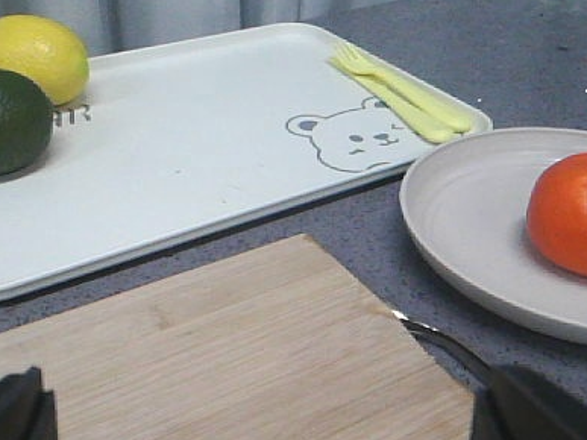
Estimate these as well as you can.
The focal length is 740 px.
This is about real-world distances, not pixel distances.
### Pixel column 88, row 41 is how far from pixel column 408, row 81?
Approx. 0.274 m.

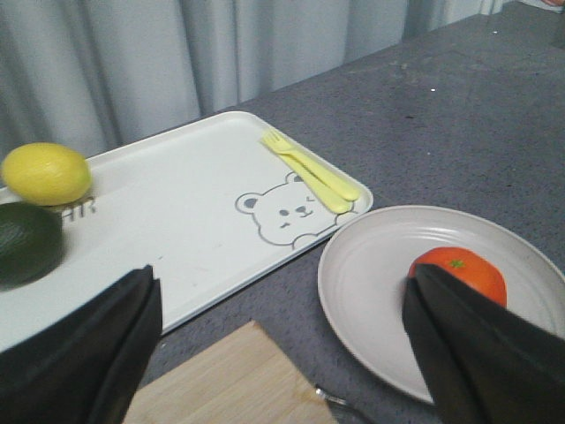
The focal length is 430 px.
### Pixel column 440, row 120 is how far from pixel column 301, row 139?
Approx. 0.200 m.

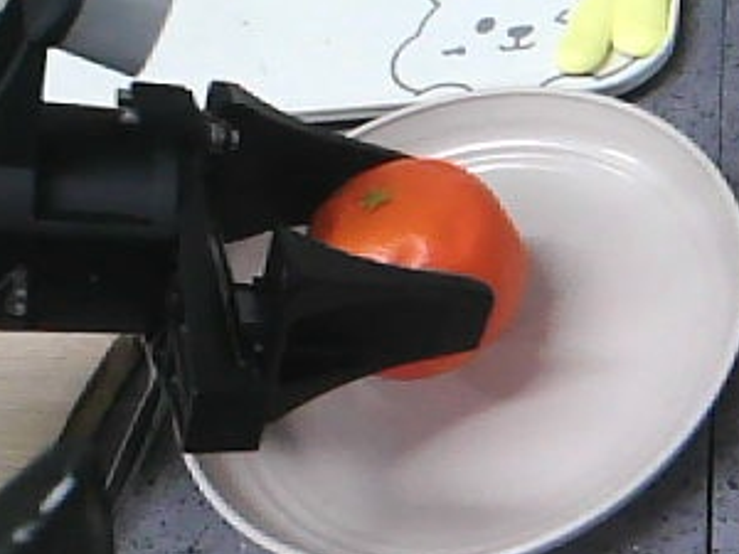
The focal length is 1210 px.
### Pixel column 619, row 40 is how far from pixel column 621, row 286?
Approx. 0.123 m.

